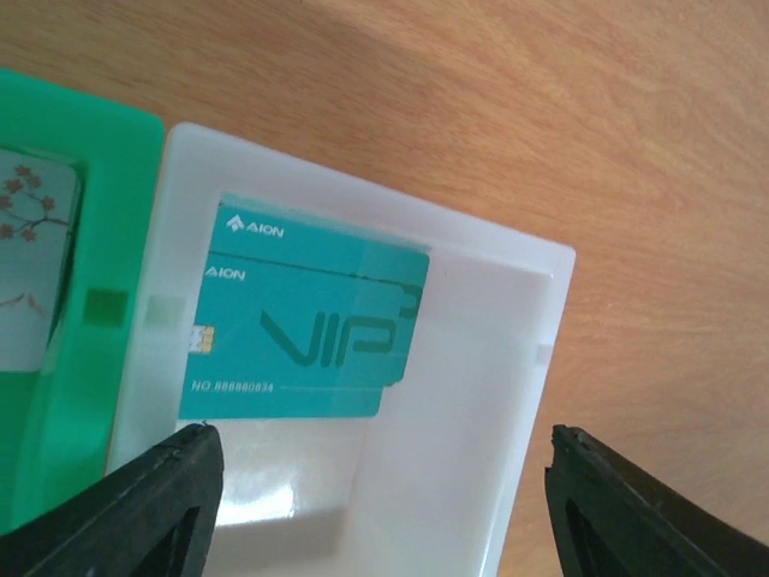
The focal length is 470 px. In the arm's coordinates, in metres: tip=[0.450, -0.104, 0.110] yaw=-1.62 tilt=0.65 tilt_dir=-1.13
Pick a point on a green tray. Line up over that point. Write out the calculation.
Green tray: pixel (57, 409)
Going straight down, the gripper lands at: (259, 354)
Error right in the image ≈ -0.055 m
Error up in the image ≈ 0.014 m (as if seen from straight overhead; perspective puts the point's pixel below the landing spot)
Image right, in the arm's axes = (cos(yaw), sin(yaw)) = (cos(-1.62), sin(-1.62)) = (-0.049, -0.999)
Image up, in the arm's axes = (-sin(yaw), cos(yaw)) = (0.999, -0.049)
Move = error right · image right + error up · image up = -0.055 · (-0.049, -0.999) + 0.014 · (0.999, -0.049) = (0.017, 0.054) m
Target = tip + move = (0.450, -0.104) + (0.017, 0.054) = (0.467, -0.050) m
Length of the move = √(0.017² + 0.054²) = 0.057 m
Lined up before the move (within 0.02 m)? 0.057 ≥ 0.02, so no
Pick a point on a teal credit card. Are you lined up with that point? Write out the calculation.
Teal credit card: pixel (308, 303)
Going straight down, the gripper lands at: (259, 354)
Error right in the image ≈ 0.017 m
Error up in the image ≈ 0.016 m
Image right, in the arm's axes = (cos(yaw), sin(yaw)) = (cos(-1.62), sin(-1.62)) = (-0.049, -0.999)
Image up, in the arm's axes = (-sin(yaw), cos(yaw)) = (0.999, -0.049)
Move = error right · image right + error up · image up = 0.017 · (-0.049, -0.999) + 0.016 · (0.999, -0.049) = (0.015, -0.018) m
Target = tip + move = (0.450, -0.104) + (0.015, -0.018) = (0.465, -0.122) m
Length of the move = √(0.015² + (-0.018)²) = 0.023 m
Lined up (within 0.02 m)? 0.023 ≥ 0.02, so no
